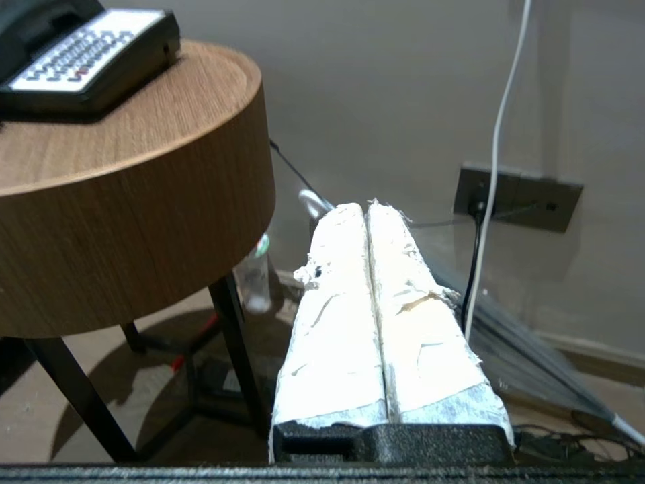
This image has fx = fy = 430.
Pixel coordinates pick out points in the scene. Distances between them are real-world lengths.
Next, the distance between pixel (464, 103) and pixel (78, 177). Tell me briefly.
=> Straight-line distance, pixel (464, 103) to pixel (78, 177): 50.6 cm.
depth of pixel (138, 354)
Tell me briefly.
=> The distance from the camera to pixel (138, 354) is 90.5 cm.
Now determine: pixel (123, 379) or pixel (501, 46), which is farther from the camera? Use a full sentence.
=> Of pixel (123, 379) and pixel (501, 46), the one farther from the camera is pixel (123, 379).
